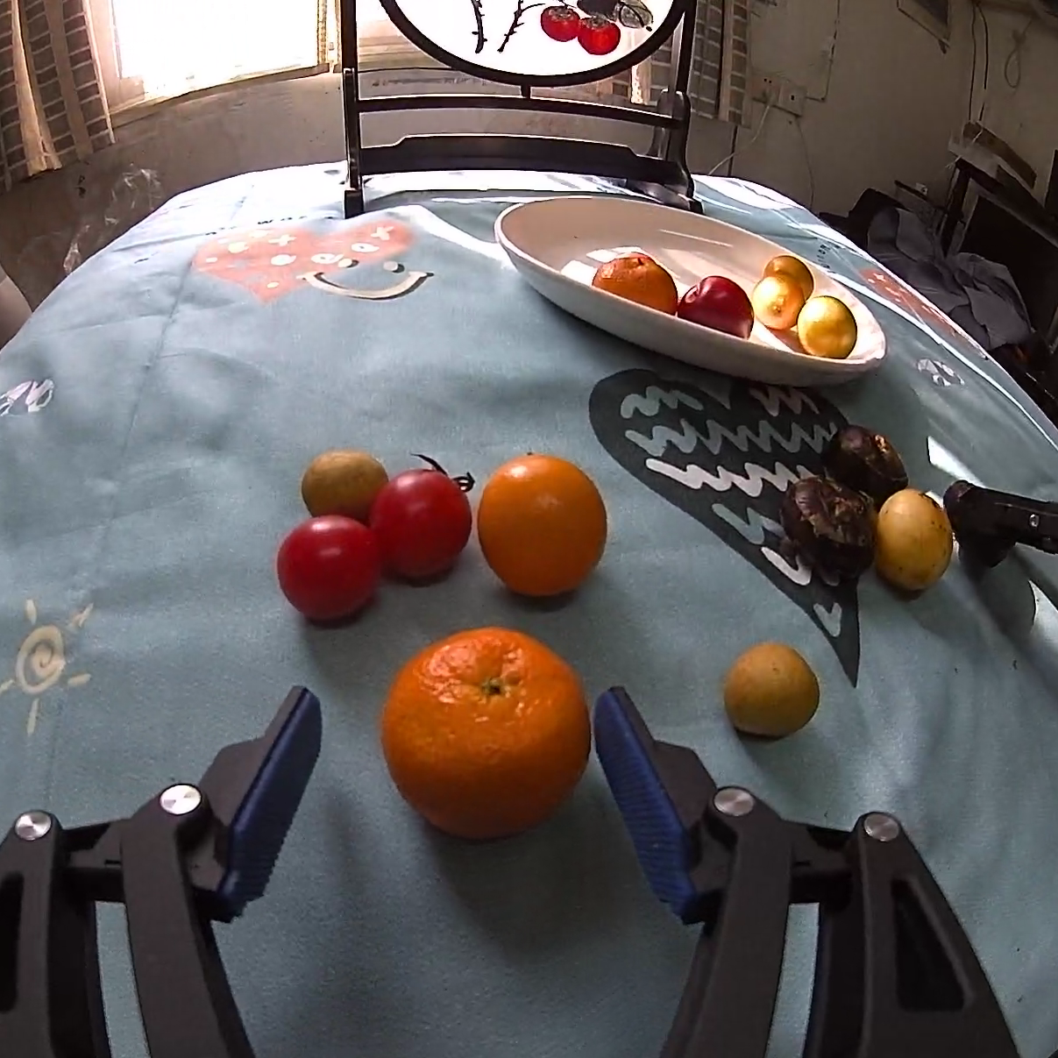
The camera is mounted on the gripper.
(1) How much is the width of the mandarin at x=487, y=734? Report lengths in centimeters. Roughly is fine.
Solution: ~4 cm
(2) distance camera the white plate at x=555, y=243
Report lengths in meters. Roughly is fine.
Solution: ~0.32 m
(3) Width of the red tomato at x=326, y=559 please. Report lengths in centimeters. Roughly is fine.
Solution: ~3 cm
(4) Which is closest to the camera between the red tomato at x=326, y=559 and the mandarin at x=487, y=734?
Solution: the mandarin
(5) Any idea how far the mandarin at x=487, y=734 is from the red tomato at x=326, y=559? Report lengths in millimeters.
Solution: ~66 mm
